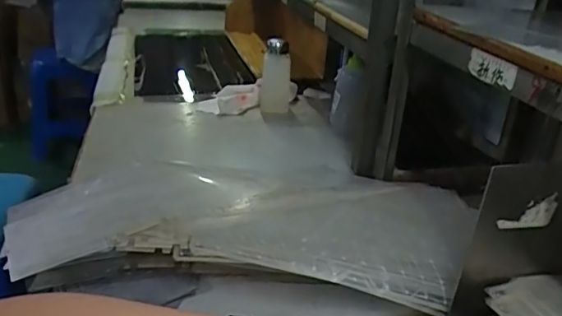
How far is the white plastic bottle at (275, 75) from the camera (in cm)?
89.6
